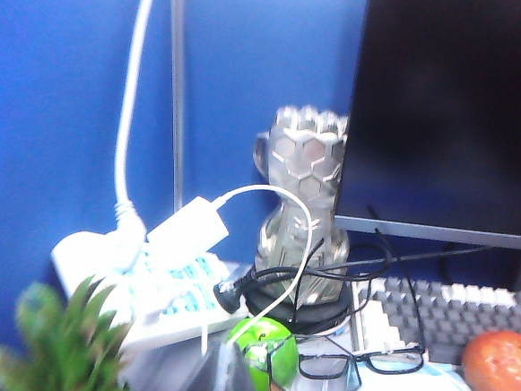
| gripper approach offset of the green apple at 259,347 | 210 mm. |
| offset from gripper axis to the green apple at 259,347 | Right: 2 mm, down: 259 mm. |
